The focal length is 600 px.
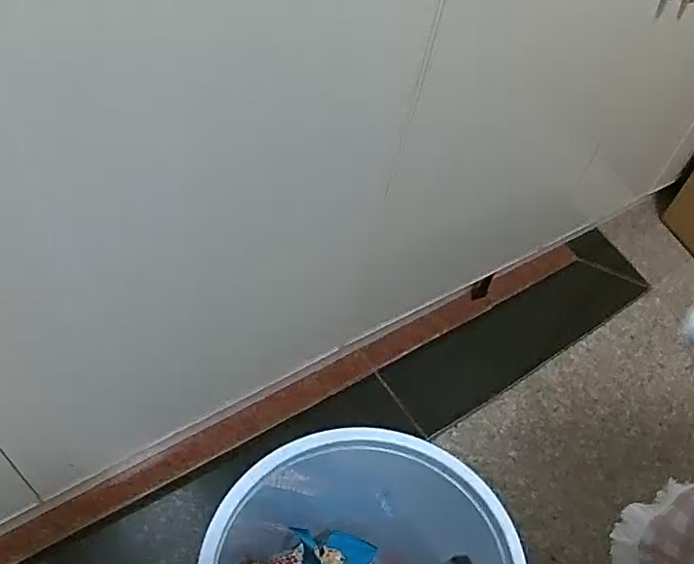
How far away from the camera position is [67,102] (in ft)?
0.87

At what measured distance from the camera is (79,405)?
1.504ft

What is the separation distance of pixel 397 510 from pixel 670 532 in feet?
0.84

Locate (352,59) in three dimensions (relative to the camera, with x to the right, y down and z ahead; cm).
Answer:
(0.8, -14.5, 37.1)

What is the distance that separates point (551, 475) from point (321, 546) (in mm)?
369

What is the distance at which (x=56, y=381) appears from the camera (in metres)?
0.41

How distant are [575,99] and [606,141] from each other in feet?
0.58

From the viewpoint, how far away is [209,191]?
381 millimetres

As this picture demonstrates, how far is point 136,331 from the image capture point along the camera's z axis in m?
0.44

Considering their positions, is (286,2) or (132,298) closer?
(286,2)

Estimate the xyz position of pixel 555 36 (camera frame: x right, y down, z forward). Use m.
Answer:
(0.191, -0.227, 0.487)

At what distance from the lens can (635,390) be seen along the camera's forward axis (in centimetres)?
87.3

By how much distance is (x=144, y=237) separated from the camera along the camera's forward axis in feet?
1.22

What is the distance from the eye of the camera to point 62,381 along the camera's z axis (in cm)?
42.0

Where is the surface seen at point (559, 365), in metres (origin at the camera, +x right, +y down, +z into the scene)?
(0.326, 0.112, 0.869)

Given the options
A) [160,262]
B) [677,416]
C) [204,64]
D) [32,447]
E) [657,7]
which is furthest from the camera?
[677,416]

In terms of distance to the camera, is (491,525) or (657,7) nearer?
(491,525)

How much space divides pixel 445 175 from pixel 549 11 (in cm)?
19.0

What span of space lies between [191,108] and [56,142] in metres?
0.08

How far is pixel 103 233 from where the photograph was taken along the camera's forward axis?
0.34m

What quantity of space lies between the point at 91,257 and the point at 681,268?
113.1 cm

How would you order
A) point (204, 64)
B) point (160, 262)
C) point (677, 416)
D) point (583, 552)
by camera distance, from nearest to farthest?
point (204, 64) < point (160, 262) < point (583, 552) < point (677, 416)

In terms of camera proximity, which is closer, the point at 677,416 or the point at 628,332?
the point at 677,416
